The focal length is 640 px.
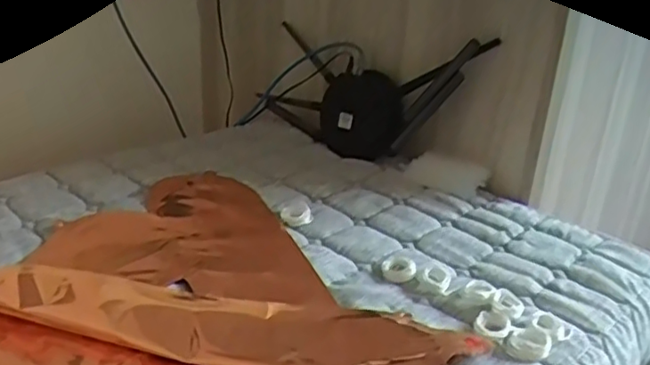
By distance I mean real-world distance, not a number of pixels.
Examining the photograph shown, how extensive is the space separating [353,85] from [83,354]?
471mm

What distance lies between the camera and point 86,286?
474 mm

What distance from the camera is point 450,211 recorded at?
2.250 feet

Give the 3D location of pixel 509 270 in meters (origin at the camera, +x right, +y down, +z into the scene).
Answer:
(0.170, 0.081, 0.589)

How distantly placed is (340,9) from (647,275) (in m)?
0.484

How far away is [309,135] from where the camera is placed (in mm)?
863

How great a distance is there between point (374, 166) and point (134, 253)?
30.4 centimetres

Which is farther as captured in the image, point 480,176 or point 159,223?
point 480,176

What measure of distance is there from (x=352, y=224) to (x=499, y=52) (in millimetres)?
243

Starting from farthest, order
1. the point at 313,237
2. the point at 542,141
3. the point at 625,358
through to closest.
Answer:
the point at 542,141
the point at 313,237
the point at 625,358

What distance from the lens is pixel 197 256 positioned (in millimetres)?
582

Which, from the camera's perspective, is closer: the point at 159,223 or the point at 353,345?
the point at 353,345

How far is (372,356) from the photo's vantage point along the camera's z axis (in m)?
0.458

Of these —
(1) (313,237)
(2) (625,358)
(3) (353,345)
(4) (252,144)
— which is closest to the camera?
(3) (353,345)

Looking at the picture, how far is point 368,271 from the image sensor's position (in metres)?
0.582

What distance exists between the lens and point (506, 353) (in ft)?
1.578

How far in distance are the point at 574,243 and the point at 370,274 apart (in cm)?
22.2

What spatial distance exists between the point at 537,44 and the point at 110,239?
0.467 metres

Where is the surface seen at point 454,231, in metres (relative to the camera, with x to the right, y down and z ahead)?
(0.131, 0.050, 0.645)

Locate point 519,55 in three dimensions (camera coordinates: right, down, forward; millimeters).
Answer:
(205, -133, 672)

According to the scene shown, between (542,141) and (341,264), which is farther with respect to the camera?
(542,141)

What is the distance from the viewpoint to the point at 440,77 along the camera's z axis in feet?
2.373

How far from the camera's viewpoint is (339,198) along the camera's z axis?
69.2cm
